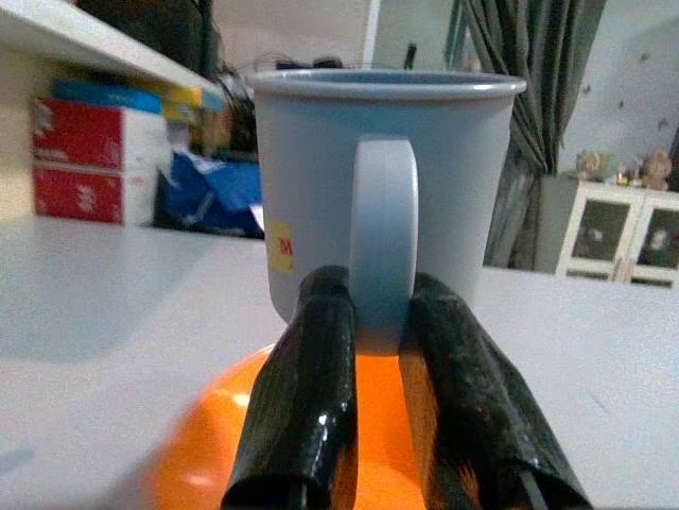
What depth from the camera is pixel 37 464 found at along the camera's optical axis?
0.230 m

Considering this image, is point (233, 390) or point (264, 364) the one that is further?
point (233, 390)

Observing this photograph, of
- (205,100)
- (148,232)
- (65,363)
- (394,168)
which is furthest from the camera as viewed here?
(205,100)

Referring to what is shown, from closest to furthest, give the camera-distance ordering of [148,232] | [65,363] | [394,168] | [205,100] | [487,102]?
1. [394,168]
2. [487,102]
3. [65,363]
4. [148,232]
5. [205,100]

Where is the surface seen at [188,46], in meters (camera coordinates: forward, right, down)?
(0.934, -0.331, -0.446)

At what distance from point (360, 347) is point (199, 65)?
1083 mm

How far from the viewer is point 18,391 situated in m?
0.286

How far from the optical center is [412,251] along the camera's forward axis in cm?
8.2

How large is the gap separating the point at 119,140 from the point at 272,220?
0.693m

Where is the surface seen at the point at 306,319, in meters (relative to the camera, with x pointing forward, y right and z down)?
(0.076, -0.006, 0.012)

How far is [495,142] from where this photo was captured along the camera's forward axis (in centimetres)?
11.8

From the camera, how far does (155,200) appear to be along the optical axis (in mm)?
849

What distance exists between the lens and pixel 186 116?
0.885m

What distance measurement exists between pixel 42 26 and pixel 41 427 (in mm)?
432

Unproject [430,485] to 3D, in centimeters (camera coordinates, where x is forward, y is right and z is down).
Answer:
(6.5, 1.4, 3.5)

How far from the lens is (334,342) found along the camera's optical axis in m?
0.069

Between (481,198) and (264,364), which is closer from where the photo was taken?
(264,364)

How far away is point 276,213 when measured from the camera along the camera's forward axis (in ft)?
0.427

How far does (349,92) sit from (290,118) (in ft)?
0.066

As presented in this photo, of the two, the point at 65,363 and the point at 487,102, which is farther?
the point at 65,363

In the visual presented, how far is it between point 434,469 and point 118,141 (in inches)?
30.73

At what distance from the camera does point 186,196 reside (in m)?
0.834

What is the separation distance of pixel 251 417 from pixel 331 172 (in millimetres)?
62
